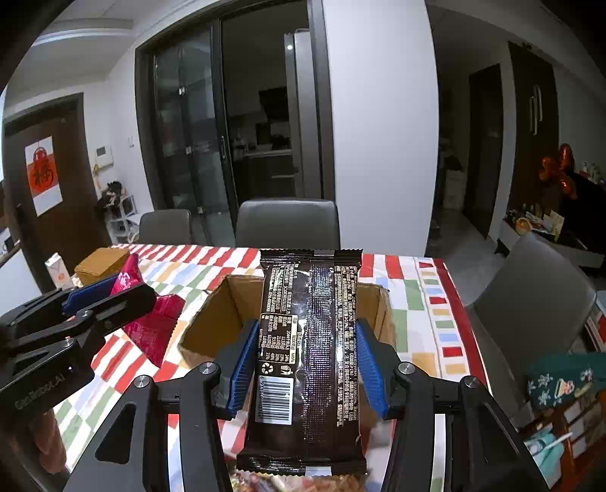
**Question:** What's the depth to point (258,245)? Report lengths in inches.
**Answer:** 32.3 in

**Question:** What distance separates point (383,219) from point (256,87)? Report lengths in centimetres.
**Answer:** 302.3 cm

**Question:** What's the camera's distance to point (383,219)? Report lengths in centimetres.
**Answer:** 135.4 cm

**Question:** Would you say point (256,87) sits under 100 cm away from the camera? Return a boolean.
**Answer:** false

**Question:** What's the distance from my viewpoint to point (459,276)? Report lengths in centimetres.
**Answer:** 166.5 cm

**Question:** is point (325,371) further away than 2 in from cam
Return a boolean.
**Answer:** true

